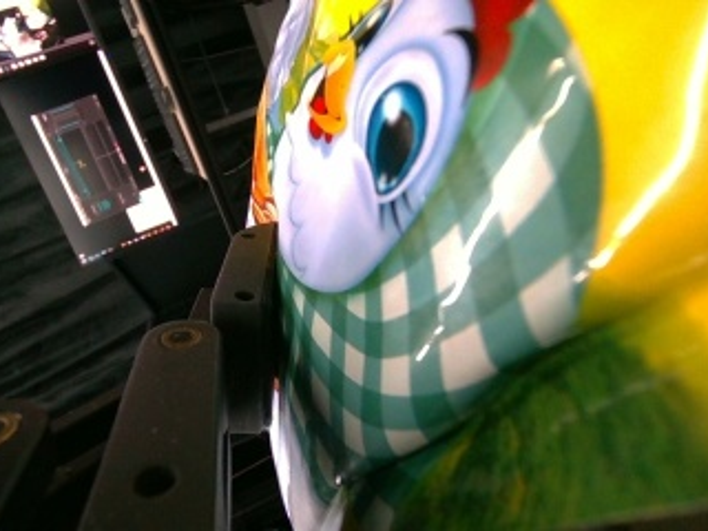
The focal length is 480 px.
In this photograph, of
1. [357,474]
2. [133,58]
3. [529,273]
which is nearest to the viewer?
[529,273]

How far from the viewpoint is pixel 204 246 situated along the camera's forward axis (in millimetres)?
1712

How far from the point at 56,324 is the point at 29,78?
0.947m

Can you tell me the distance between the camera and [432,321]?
0.209 feet

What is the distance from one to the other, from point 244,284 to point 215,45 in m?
1.927

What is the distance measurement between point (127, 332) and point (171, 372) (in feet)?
6.859

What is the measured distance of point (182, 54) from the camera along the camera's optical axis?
1732mm

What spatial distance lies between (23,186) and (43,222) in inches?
5.74

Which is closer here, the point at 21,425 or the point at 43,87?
the point at 21,425

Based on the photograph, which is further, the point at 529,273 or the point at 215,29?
the point at 215,29

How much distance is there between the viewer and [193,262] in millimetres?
1743

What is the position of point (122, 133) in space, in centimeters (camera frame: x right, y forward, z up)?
(-74.4, 148.5, 42.4)

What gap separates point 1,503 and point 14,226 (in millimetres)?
2081

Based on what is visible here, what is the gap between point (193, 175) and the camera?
1612mm

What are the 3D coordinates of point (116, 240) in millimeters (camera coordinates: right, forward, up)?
(-786, 1524, 84)

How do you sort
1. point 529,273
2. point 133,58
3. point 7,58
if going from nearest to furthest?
point 529,273, point 7,58, point 133,58

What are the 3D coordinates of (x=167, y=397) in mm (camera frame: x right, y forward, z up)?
(-27, 67, -19)

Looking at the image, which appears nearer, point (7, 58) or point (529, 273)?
point (529, 273)

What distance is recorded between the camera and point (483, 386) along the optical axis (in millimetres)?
60

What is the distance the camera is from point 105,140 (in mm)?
1471

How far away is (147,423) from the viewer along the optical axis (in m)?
0.062

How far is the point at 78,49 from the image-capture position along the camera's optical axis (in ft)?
4.592

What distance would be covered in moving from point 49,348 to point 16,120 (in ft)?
3.024
